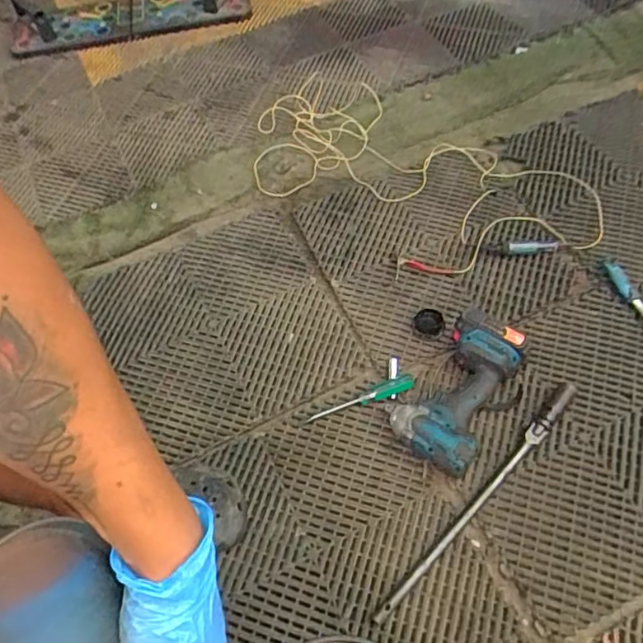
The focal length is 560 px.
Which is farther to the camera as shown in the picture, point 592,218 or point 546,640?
point 592,218

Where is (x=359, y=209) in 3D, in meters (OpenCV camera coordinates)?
(0.074, -0.217, 1.092)

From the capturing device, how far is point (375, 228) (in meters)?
1.06

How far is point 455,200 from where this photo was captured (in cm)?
105.7

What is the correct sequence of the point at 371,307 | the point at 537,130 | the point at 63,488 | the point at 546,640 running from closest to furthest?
the point at 63,488
the point at 546,640
the point at 371,307
the point at 537,130

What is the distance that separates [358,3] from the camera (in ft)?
4.74

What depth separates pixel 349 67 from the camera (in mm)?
1270

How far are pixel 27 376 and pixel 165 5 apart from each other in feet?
5.15

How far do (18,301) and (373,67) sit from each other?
46.54 inches

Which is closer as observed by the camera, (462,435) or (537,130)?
(462,435)

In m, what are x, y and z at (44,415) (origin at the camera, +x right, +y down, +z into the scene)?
(-0.124, 0.042, 0.253)

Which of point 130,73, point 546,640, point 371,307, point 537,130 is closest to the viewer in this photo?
point 546,640

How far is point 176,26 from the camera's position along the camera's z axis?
4.835 ft

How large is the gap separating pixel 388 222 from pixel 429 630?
676 mm

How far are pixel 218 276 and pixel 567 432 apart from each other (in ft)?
2.12

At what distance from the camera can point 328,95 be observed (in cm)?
128.7

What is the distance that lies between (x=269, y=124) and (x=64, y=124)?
1.638 ft

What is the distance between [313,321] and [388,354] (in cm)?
14.3

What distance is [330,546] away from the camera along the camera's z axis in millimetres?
783

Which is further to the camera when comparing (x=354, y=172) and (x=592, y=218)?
(x=354, y=172)

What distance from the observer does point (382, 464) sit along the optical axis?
0.83 m

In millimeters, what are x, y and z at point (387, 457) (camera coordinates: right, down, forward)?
(97, 203, 837)

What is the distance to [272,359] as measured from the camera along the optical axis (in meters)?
0.95
